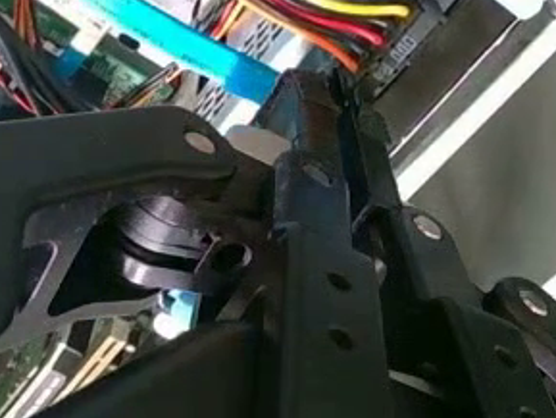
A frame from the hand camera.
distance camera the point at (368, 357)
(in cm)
The camera is 8.2 centimetres from the point at (368, 357).
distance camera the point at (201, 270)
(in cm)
The camera is 11.0 centimetres from the point at (201, 270).
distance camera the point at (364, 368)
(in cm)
The camera is 8.0 centimetres from the point at (364, 368).
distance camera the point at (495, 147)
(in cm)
The camera is 26.2 centimetres from the point at (495, 147).
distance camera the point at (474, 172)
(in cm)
The camera is 26.8 centimetres from the point at (474, 172).
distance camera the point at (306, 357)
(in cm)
The camera is 7.8 centimetres from the point at (306, 357).
